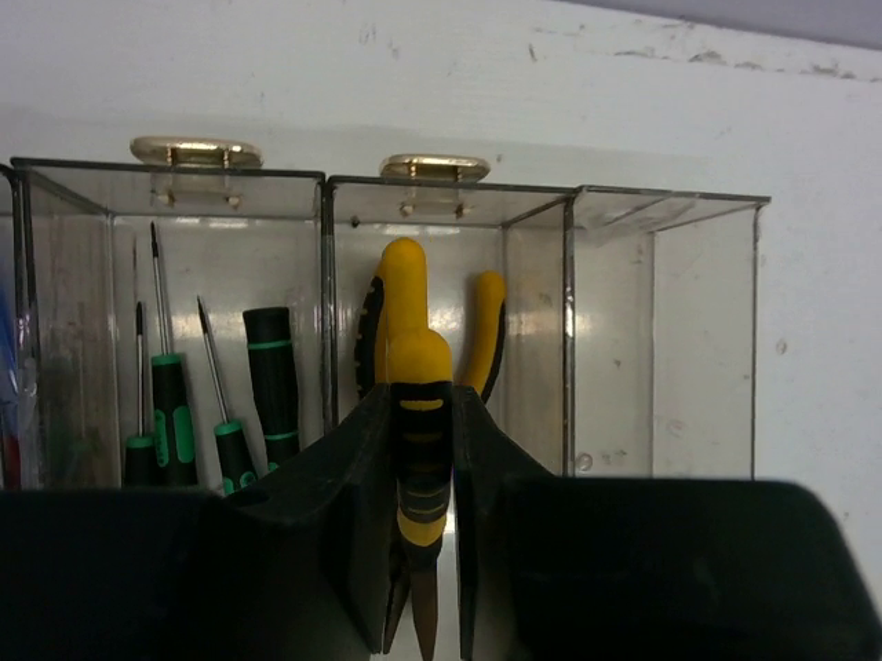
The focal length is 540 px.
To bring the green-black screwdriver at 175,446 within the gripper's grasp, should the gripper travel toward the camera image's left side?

Yes.

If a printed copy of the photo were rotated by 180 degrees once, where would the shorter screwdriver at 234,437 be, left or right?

Right.

